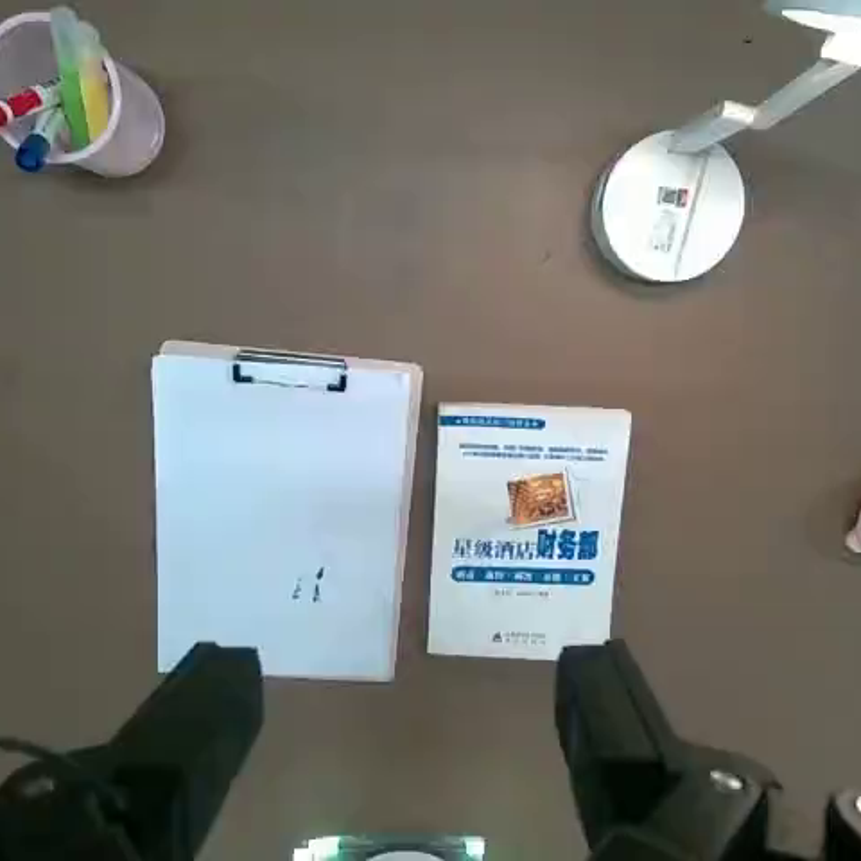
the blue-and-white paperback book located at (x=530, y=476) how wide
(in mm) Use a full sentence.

In reality, the blue-and-white paperback book located at (x=530, y=476) is 167 mm wide.

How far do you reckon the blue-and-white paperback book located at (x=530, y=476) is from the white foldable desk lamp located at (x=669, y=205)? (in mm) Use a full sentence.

Going straight from the blue-and-white paperback book located at (x=530, y=476) to the white foldable desk lamp located at (x=669, y=205) covers 253 mm.

